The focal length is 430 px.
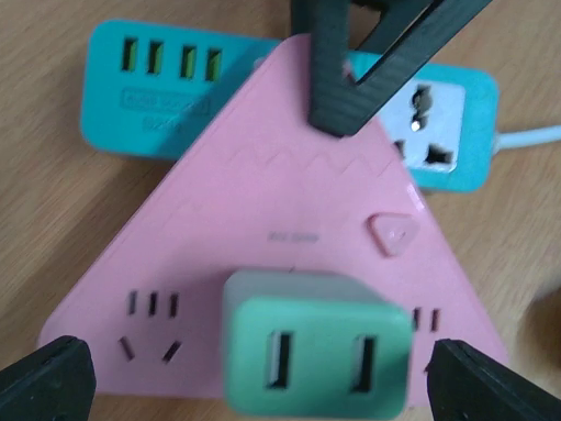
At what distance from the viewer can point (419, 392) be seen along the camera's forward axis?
0.14 m

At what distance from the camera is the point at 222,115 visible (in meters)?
0.13

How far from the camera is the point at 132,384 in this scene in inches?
4.98

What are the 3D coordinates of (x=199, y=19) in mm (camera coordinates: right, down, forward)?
(-41, -96, 213)

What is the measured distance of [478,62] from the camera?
229 millimetres

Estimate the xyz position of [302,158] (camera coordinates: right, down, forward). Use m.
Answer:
(0.007, -0.016, 0.131)

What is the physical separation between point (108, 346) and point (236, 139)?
0.240ft

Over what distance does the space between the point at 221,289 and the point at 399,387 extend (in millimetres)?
57

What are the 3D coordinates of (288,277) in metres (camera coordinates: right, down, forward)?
(0.002, 0.018, 0.119)

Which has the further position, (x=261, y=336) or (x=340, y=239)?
(x=340, y=239)

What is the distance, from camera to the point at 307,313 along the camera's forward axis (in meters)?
0.09

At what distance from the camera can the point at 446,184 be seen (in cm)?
17.0

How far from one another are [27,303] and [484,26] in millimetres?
261

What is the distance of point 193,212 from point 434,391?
7.8 centimetres

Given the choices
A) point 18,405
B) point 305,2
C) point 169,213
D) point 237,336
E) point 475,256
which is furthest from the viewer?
point 475,256

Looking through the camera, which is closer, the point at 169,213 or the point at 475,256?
the point at 169,213

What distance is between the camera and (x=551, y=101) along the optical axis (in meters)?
0.23

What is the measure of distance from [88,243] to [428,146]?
5.57 inches

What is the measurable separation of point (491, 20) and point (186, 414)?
0.25m

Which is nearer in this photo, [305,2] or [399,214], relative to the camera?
[399,214]

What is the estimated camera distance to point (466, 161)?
171 mm

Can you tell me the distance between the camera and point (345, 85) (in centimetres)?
12.5

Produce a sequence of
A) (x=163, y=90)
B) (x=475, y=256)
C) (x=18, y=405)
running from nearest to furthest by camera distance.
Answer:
(x=18, y=405) < (x=163, y=90) < (x=475, y=256)
